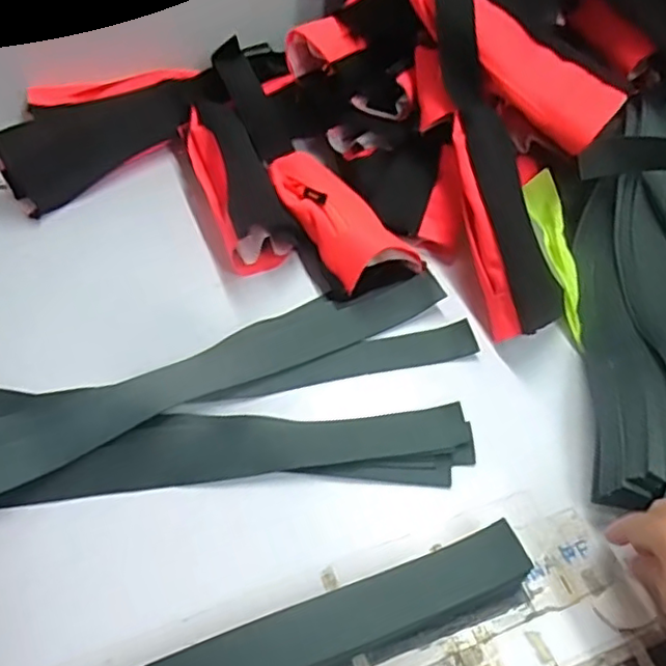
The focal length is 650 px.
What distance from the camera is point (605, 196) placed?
635 mm

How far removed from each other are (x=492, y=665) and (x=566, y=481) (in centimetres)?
15.5

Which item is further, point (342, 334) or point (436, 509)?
point (342, 334)

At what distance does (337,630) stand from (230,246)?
0.368m

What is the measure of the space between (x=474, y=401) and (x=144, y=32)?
67.7 cm

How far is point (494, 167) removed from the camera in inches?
24.20

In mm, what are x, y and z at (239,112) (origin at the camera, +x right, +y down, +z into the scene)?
(-107, -251, 738)

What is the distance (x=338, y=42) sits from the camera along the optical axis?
0.697 meters

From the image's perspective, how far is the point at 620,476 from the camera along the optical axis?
0.463 m

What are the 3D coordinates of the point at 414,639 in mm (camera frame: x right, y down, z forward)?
(55, 209, 440)

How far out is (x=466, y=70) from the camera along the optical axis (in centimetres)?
61.9

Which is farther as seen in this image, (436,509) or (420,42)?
(420,42)

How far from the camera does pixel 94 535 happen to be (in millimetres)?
490

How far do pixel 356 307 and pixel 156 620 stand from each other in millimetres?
320

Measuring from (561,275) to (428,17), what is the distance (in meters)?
0.279

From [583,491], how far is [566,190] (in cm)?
31.3

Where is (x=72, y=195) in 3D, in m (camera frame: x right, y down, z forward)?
(-0.298, -0.157, 0.739)

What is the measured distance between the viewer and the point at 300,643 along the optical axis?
1.438 ft

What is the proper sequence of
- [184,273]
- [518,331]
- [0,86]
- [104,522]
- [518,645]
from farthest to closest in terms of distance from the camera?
[0,86] > [184,273] > [518,331] > [104,522] > [518,645]

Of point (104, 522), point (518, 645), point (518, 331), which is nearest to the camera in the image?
point (518, 645)

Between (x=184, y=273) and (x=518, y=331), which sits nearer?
(x=518, y=331)

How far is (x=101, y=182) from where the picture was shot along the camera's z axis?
759mm

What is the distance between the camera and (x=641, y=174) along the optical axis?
2.027 feet
